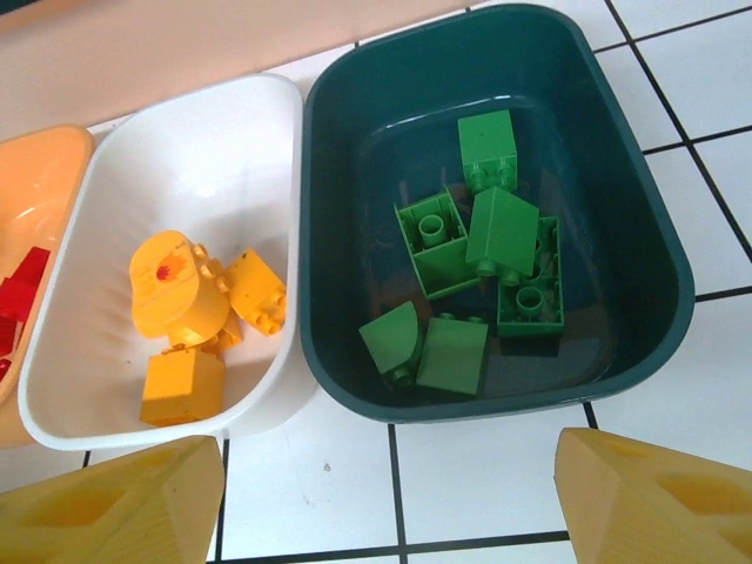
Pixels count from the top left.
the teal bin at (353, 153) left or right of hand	left
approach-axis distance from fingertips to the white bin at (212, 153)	30.7cm
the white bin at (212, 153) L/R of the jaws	left
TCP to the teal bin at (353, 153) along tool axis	27.2cm
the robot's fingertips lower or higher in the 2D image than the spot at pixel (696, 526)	higher
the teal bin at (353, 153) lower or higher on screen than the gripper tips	higher
